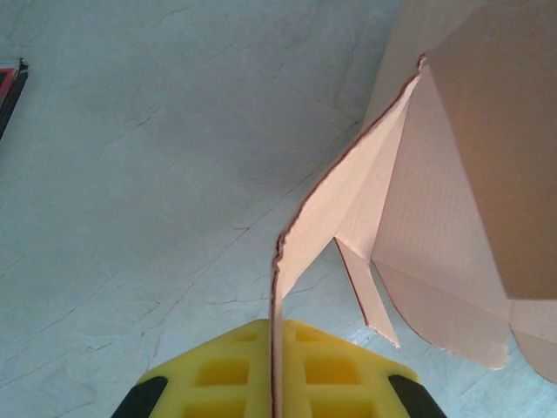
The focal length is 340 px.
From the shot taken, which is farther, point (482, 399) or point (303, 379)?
point (482, 399)

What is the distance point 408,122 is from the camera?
0.174m

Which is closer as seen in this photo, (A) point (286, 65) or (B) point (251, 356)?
(B) point (251, 356)

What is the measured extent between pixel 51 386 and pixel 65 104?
0.453 feet

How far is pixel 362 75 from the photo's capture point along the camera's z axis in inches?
8.65

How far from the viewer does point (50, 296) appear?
164 mm

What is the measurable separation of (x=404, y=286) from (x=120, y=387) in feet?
0.519

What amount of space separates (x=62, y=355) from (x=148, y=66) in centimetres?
15.4

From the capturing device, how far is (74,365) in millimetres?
163

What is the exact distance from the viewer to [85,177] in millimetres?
172

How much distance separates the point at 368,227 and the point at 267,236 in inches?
2.18

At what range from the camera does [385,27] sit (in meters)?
0.227

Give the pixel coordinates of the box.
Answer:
(452,200)

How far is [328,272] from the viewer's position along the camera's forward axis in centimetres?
20.1

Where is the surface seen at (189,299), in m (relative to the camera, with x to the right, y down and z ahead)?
(-0.044, 0.047, 0.180)

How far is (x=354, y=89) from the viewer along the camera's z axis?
0.217 meters

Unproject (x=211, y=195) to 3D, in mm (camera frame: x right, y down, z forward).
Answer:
(-34, -8, 188)

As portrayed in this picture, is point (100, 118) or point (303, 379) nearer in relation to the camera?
point (303, 379)
